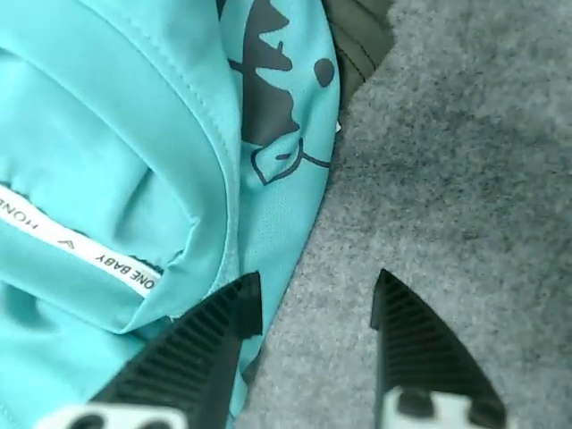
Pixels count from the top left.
Measured from the camera, the spot at pixel column 219, row 298 is 11 cm away.
distance from the spot at pixel column 219, row 298 to the spot at pixel column 35, row 185 is roughly 6 cm
Relative to the camera, the spot at pixel column 35, row 185 sits at a depth of 12 cm.
The vector from the spot at pixel column 88, row 216 to the spot at pixel column 158, row 276 has a length of 3 cm.
Of the pair the spot at pixel column 525, row 387 and the spot at pixel column 225, row 181, the one farther out is the spot at pixel column 525, row 387.
